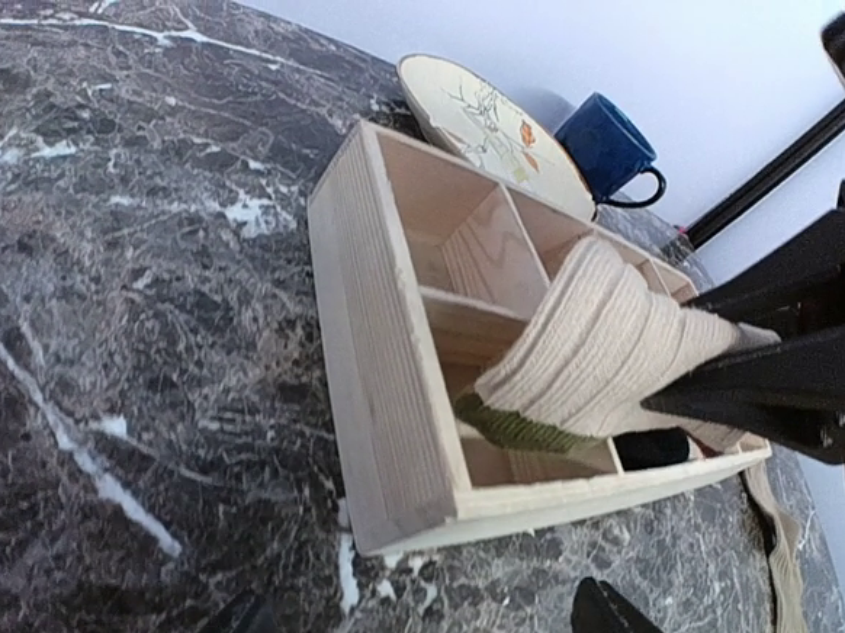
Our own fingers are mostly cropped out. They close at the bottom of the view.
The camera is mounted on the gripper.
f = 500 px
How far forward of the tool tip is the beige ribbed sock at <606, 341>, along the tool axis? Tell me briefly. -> 4.5 cm from the fingertips.
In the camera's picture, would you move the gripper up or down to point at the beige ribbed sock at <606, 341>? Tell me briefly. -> Up, in its own frame.
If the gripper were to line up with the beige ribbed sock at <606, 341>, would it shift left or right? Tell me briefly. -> I'm going with right.
